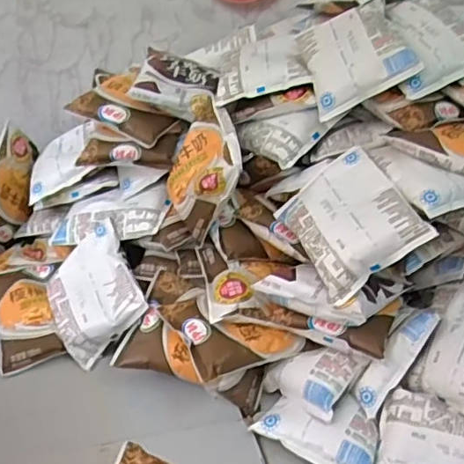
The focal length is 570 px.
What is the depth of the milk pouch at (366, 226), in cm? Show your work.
Opposite edges: (329, 302), (432, 225)
Actual span ≈ 10.6 cm
Apparent span = sqrt((432 - 329)^2 + (302 - 225)^2) = 129 px
Depth = focal length * actual span / apparent span = 570 * 10.6 / 129 = 46.8 cm
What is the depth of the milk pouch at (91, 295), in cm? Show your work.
Opposite edges: (109, 219), (85, 370)
Actual span ≈ 14.5 cm
Apparent span = sqrt((109 - 85)^2 + (370 - 219)^2) = 153 px
Depth = focal length * actual span / apparent span = 570 * 14.5 / 153 = 54.0 cm
